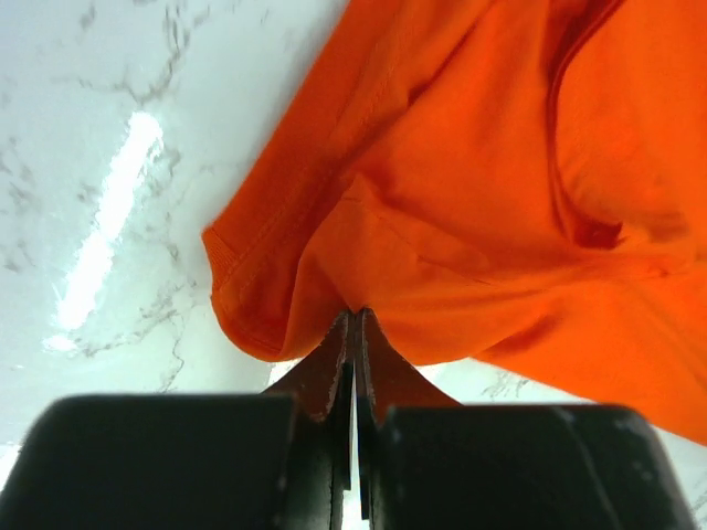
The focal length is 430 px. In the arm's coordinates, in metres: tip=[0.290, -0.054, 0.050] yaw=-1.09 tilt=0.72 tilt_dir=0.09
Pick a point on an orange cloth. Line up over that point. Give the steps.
Orange cloth: at (479, 171)
Where the gripper would land: (335, 300)
Gap right in the image ≈ 0.066 m
Gap up in the image ≈ 0.049 m
Image right, in the arm's axes = (cos(yaw), sin(yaw)) = (cos(-1.09), sin(-1.09)) = (0.462, -0.887)
Image up, in the arm's axes = (-sin(yaw), cos(yaw)) = (0.887, 0.462)
Move = gap right * image right + gap up * image up = 0.066 * (0.462, -0.887) + 0.049 * (0.887, 0.462) = (0.074, -0.036) m
New position = tip + move = (0.290, -0.054) + (0.074, -0.036) = (0.364, -0.090) m
Length of the move = sqrt(0.074^2 + (-0.036)^2) = 0.082 m
Lined up to begin with (within 0.02 m)? 0.082 >= 0.02, so no
